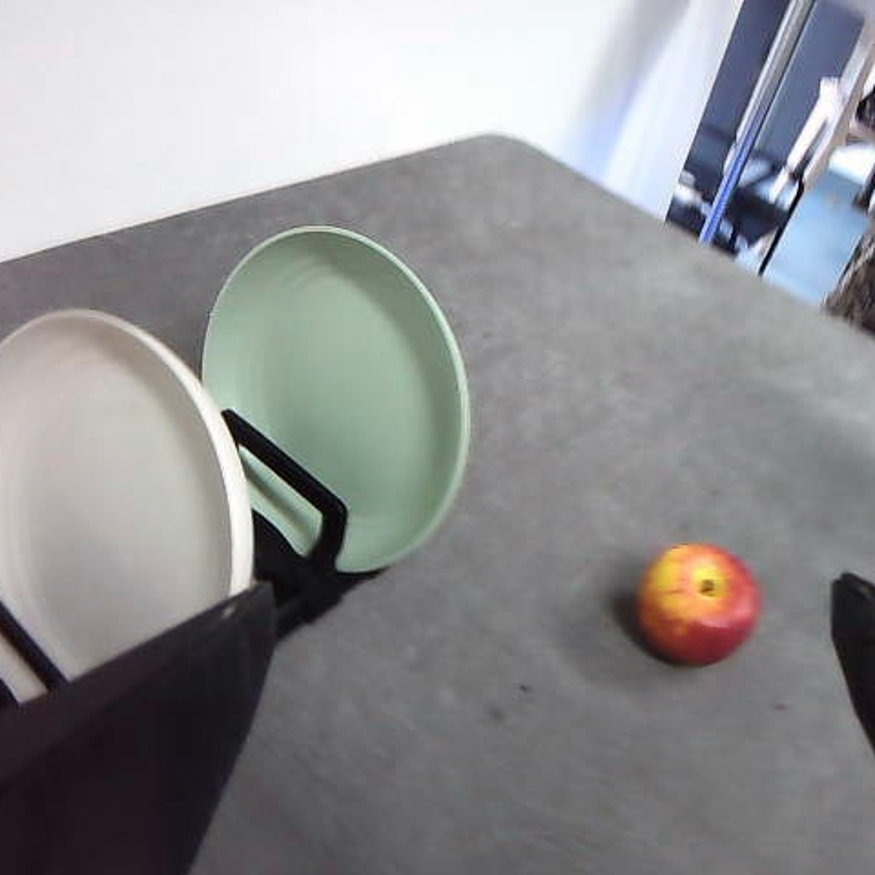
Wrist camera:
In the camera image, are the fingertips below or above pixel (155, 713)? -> above
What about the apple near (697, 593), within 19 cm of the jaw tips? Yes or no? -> no
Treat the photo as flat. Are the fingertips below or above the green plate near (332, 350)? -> below
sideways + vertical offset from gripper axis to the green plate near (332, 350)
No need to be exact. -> left: 13 cm, down: 5 cm
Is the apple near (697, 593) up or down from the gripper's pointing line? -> down
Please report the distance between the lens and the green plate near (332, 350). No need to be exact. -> roughly 50 cm
